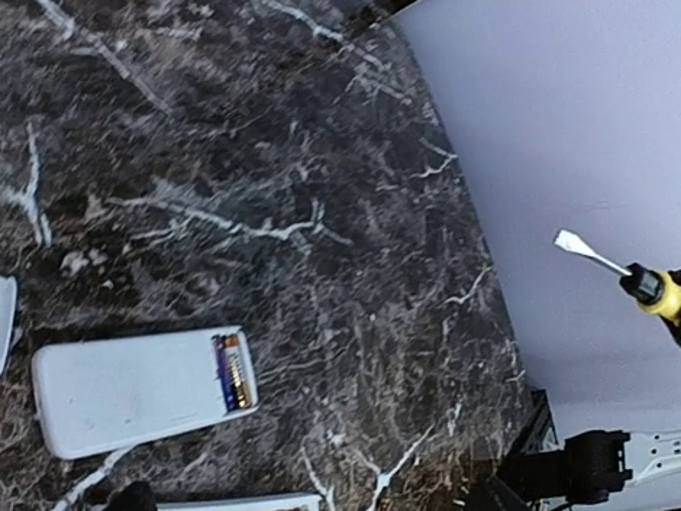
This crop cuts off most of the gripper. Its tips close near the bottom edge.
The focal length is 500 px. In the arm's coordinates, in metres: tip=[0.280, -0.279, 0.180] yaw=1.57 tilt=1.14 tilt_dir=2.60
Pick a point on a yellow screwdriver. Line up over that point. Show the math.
Yellow screwdriver: at (659, 297)
Spot straight below the gripper: (43, 471)
Offset right in the picture ≈ 0.154 m
Offset up in the picture ≈ 0.064 m
Picture right, in the arm's axes = (cos(yaw), sin(yaw)) = (cos(1.57), sin(1.57)) = (0.001, 1.000)
Picture up, in the arm's axes = (-sin(yaw), cos(yaw)) = (-1.000, 0.001)
Move = offset right × picture right + offset up × picture up = 0.154 × (0.001, 1.000) + 0.064 × (-1.000, 0.001) = (-0.064, 0.154) m
Target = tip + move = (0.280, -0.279) + (-0.064, 0.154) = (0.216, -0.125) m
Distance to move = √((-0.064)² + 0.154²) = 0.167 m
Lined up before moving (within 0.02 m)? 0.167 ≥ 0.02, so no
